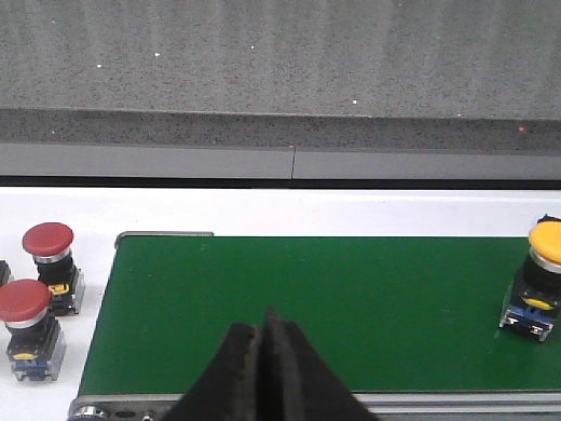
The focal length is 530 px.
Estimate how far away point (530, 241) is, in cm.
34.9
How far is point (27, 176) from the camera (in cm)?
59.8
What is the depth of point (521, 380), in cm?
33.8
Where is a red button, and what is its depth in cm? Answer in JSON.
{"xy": [45, 240], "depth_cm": 41.3}
